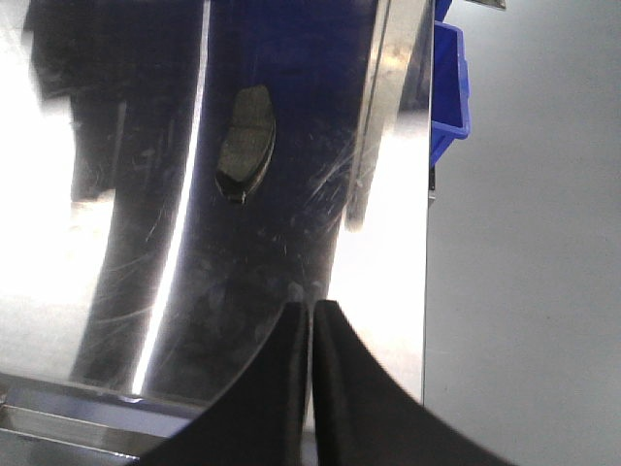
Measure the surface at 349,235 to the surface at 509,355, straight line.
About 87.8 cm
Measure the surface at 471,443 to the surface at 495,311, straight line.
About 113.3 cm
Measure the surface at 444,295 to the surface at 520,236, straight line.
About 26.9 cm
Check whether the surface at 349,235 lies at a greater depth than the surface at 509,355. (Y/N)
N
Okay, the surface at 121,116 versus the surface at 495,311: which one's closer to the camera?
The surface at 121,116
